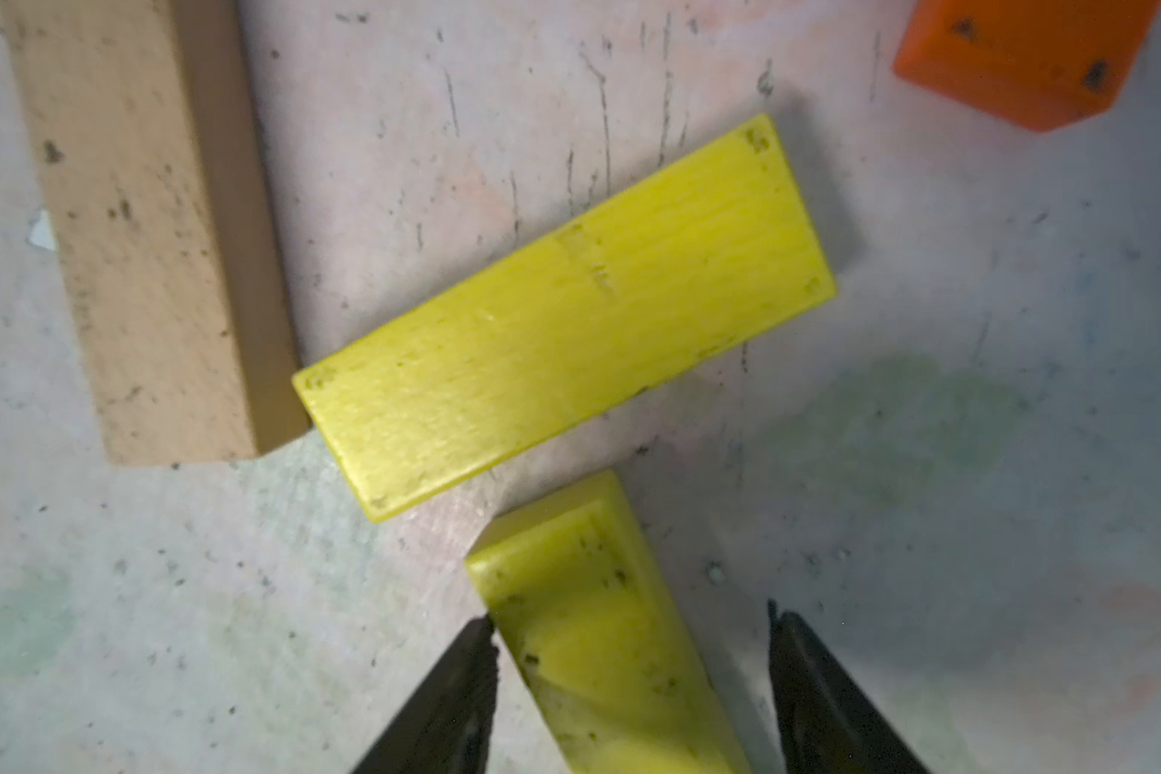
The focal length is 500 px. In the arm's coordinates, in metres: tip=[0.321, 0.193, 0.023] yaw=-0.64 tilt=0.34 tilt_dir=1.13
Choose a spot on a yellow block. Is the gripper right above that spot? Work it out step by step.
Yellow block: pixel (582, 585)
Where the gripper would land: (624, 638)
Gap right in the image ≈ -0.007 m
Gap up in the image ≈ 0.015 m
Image right, in the arm's axes = (cos(yaw), sin(yaw)) = (cos(-0.64), sin(-0.64)) = (0.802, -0.597)
Image up, in the arm's axes = (-sin(yaw), cos(yaw)) = (0.597, 0.802)
Move = gap right × image right + gap up × image up = -0.007 × (0.802, -0.597) + 0.015 × (0.597, 0.802) = (0.003, 0.016) m
New position = tip + move = (0.321, 0.193) + (0.003, 0.016) = (0.324, 0.209) m
Distance to move = √(0.003² + 0.016²) = 0.016 m
Lined up (within 0.02 m)? 0.016 < 0.02, so yes
